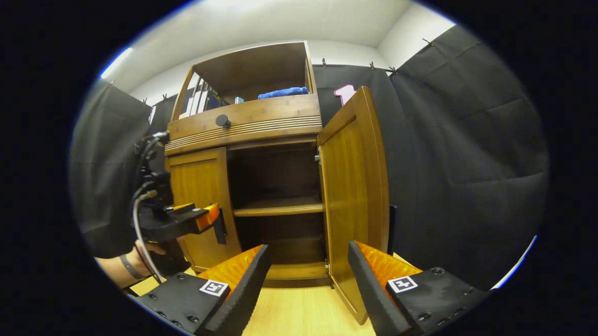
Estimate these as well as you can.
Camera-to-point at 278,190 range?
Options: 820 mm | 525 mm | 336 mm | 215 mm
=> 820 mm
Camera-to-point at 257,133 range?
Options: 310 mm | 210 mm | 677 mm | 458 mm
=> 458 mm
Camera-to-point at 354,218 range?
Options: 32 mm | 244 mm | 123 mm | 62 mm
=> 244 mm
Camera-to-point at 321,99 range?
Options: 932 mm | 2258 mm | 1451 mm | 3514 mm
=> 932 mm
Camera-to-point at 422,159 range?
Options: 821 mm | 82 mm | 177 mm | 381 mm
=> 821 mm
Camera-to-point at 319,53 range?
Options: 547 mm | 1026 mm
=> 1026 mm
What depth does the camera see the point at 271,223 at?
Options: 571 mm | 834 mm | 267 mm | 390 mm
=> 834 mm
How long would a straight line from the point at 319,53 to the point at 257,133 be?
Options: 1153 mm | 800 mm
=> 1153 mm
